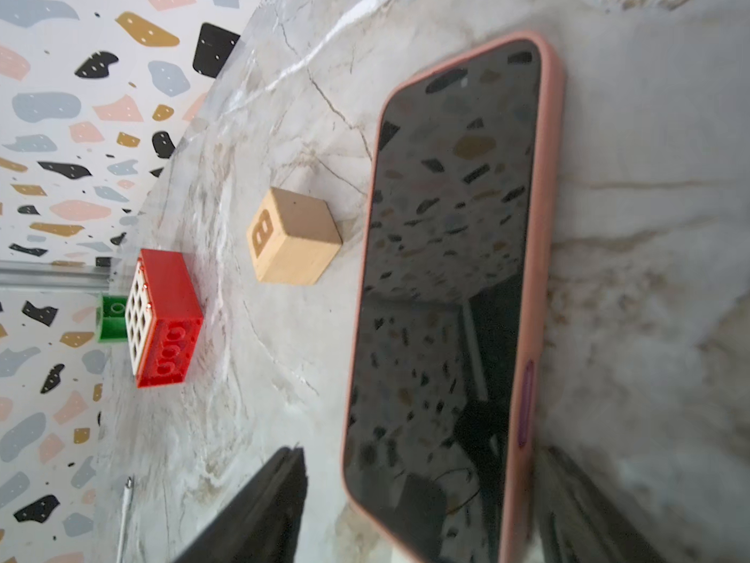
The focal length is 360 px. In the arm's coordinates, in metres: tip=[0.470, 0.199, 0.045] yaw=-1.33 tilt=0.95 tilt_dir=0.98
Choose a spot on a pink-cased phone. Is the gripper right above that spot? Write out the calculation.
Pink-cased phone: pixel (515, 530)
Where the gripper would land: (455, 452)
Offset right in the picture ≈ 0.017 m
Offset up in the picture ≈ -0.016 m
Picture right, in the arm's axes = (cos(yaw), sin(yaw)) = (cos(-1.33), sin(-1.33)) = (0.238, -0.971)
Picture up, in the arm's axes = (-sin(yaw), cos(yaw)) = (0.971, 0.238)
Move = offset right × picture right + offset up × picture up = 0.017 × (0.238, -0.971) + (-0.016) × (0.971, 0.238) = (-0.011, -0.020) m
Goal = tip + move = (0.470, 0.199) + (-0.011, -0.020) = (0.459, 0.179) m
Distance to move = √((-0.011)² + (-0.020)²) = 0.023 m
Lined up (within 0.02 m)? 0.023 ≥ 0.02, so no
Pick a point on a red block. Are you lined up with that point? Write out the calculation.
Red block: pixel (163, 309)
Where the gripper would land: (455, 452)
Offset right in the picture ≈ -0.258 m
Offset up in the picture ≈ 0.045 m
Picture right, in the arm's axes = (cos(yaw), sin(yaw)) = (cos(-1.33), sin(-1.33)) = (0.238, -0.971)
Picture up, in the arm's axes = (-sin(yaw), cos(yaw)) = (0.971, 0.238)
Move = offset right × picture right + offset up × picture up = -0.258 × (0.238, -0.971) + 0.045 × (0.971, 0.238) = (-0.018, 0.261) m
Goal = tip + move = (0.470, 0.199) + (-0.018, 0.261) = (0.452, 0.460) m
Distance to move = √((-0.018)² + 0.261²) = 0.262 m
Lined up (within 0.02 m)? 0.262 ≥ 0.02, so no
